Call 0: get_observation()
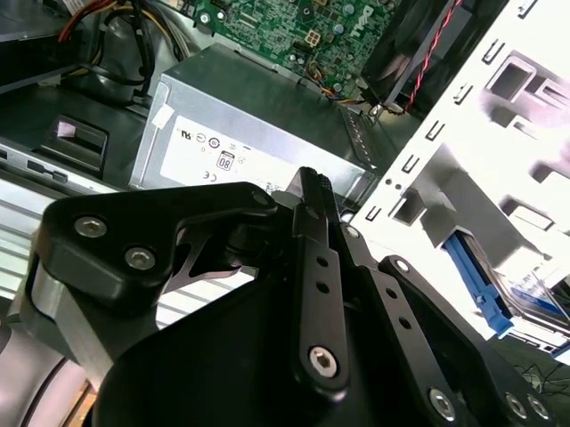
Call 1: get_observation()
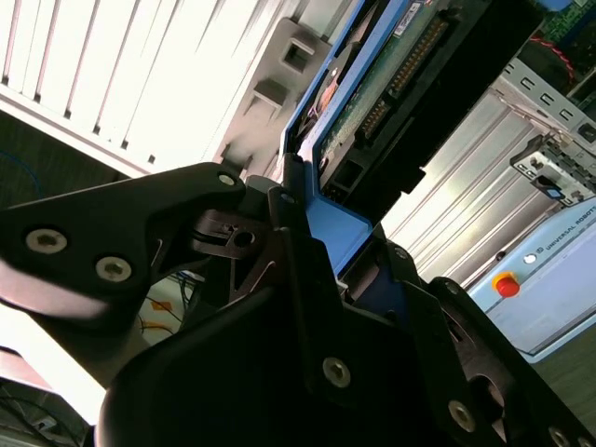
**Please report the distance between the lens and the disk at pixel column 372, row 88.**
5.1 inches

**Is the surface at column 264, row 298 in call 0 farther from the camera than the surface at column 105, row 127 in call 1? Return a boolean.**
False

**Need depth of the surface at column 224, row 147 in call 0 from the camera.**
8.4 inches

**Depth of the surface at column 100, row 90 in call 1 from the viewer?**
18.5 inches

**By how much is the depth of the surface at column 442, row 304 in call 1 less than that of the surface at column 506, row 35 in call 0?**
1.6 inches

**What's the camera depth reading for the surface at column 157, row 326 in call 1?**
66.5 inches

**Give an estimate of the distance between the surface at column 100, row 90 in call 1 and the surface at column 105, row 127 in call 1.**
1.9 inches

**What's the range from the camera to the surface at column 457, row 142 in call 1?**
19.0 inches

